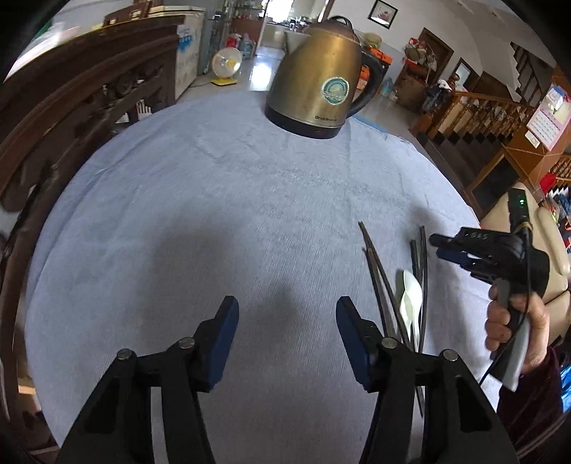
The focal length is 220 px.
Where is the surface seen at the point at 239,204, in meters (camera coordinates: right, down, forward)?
(-0.052, -0.046, 0.242)

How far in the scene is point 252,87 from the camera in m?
1.876

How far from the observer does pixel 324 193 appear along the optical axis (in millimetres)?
287

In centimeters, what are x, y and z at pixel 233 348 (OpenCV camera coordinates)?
(-4.3, 8.6, 16.5)

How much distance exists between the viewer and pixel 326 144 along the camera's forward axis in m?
0.362

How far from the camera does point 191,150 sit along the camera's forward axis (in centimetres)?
27.2

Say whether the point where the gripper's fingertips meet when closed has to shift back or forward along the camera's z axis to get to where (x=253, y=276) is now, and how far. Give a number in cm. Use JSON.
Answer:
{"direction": "forward", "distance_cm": 7.3}

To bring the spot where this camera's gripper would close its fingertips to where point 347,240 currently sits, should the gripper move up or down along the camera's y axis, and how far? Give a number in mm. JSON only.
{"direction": "up", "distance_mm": 40}

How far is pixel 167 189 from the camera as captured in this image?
22.8 centimetres

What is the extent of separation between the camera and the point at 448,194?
42.7cm

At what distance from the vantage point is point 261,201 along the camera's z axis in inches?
9.93

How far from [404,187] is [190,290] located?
391mm

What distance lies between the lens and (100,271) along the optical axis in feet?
0.523

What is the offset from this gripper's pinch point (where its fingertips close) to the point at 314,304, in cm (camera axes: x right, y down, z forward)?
(2.9, 2.2, 7.3)

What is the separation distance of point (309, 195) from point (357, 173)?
0.387 feet

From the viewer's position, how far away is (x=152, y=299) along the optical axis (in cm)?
16.5

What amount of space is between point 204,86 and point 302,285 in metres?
2.372

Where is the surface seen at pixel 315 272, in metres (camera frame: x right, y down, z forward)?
(0.031, 0.028, 0.222)

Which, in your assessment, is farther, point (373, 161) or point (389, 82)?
point (389, 82)

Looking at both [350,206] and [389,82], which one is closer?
[350,206]

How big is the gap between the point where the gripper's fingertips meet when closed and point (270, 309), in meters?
0.066

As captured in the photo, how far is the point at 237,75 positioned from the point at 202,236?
2.710m

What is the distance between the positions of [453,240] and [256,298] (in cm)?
26.2

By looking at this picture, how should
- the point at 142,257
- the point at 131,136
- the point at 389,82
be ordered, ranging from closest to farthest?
the point at 142,257, the point at 131,136, the point at 389,82

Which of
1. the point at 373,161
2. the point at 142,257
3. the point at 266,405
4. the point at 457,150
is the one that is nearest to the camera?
the point at 266,405

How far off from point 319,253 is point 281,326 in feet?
0.293

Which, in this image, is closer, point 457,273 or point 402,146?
point 457,273
